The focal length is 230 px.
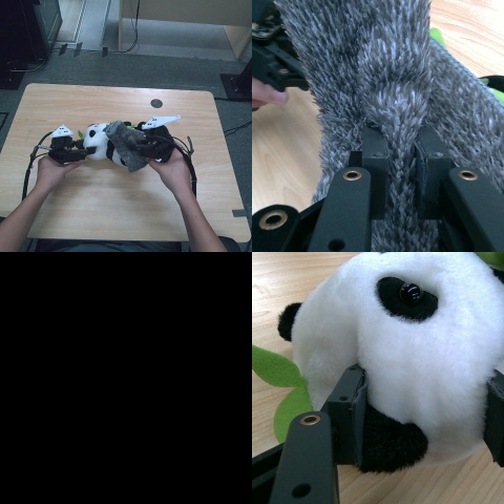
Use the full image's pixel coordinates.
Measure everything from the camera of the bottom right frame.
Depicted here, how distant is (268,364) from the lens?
141 mm

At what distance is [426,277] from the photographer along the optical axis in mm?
93

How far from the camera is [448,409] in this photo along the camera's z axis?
0.085m

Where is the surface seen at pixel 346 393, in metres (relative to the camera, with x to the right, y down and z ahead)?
(-0.011, 0.005, 0.079)

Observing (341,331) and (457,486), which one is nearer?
(341,331)

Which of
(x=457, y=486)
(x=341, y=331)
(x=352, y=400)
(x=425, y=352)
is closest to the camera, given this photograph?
(x=352, y=400)

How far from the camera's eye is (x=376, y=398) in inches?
3.81

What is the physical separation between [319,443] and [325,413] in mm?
16

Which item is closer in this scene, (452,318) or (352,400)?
(352,400)

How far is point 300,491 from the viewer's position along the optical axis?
0.050 meters

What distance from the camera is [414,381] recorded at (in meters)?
0.099

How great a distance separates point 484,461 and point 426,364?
0.389ft

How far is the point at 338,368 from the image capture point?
0.116 meters

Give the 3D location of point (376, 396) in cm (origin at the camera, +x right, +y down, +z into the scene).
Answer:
(0.0, 0.8, 9.6)

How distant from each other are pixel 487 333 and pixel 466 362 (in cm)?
2.4

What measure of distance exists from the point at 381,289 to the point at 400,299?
14mm

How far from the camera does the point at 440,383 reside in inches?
3.33
